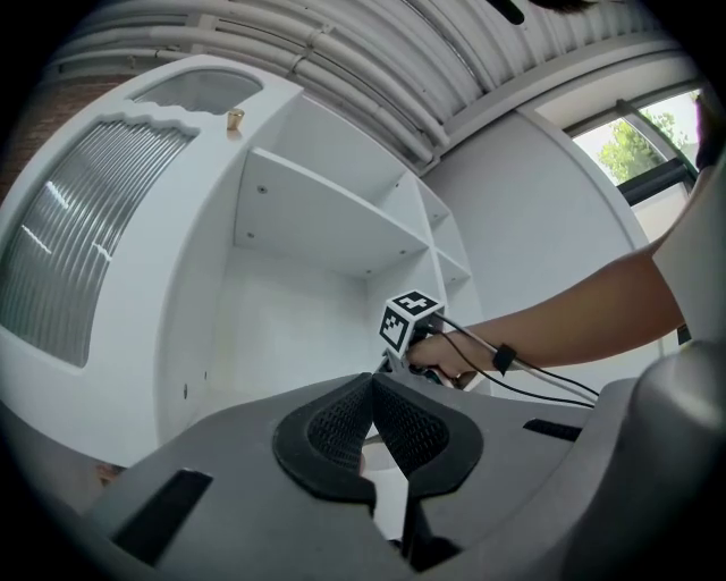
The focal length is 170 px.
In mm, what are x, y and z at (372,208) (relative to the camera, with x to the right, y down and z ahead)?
(7, -142, 282)

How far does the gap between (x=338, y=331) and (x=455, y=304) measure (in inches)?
16.80

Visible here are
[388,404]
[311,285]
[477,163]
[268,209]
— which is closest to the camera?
[388,404]

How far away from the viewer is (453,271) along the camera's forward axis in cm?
52.2

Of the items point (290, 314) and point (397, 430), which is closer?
point (397, 430)

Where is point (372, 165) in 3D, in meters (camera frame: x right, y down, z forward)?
(0.014, -0.395, 0.473)

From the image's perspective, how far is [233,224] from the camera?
0.25m

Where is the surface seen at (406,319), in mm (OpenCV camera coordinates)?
(50, 39, 218)

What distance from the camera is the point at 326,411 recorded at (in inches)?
2.58

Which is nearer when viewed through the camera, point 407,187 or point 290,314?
point 290,314

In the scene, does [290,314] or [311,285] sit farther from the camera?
[311,285]

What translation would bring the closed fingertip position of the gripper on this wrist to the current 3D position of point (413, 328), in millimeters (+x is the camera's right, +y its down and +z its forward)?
(50, -4, 103)

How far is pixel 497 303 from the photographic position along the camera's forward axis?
0.76 metres

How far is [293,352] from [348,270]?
260 mm

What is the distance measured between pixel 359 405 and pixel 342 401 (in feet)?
0.06

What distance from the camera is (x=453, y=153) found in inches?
42.03

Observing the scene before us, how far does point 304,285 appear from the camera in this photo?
41.2cm

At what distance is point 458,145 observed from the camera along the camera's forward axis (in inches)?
40.60

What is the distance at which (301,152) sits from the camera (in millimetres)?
407

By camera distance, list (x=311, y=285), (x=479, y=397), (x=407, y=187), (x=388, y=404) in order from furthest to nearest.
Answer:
1. (x=407, y=187)
2. (x=311, y=285)
3. (x=388, y=404)
4. (x=479, y=397)

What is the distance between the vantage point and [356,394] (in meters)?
0.09

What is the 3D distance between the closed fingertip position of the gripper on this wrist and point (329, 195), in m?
0.25

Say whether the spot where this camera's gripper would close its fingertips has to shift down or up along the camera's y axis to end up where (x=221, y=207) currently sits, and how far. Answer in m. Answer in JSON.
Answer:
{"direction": "up", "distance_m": 0.150}

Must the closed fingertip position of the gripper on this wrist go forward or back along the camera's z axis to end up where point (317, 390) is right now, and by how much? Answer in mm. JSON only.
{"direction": "back", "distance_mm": 28}

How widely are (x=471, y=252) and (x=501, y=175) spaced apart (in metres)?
0.56

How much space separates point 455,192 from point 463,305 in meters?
0.92

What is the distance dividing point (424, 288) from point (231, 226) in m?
0.41
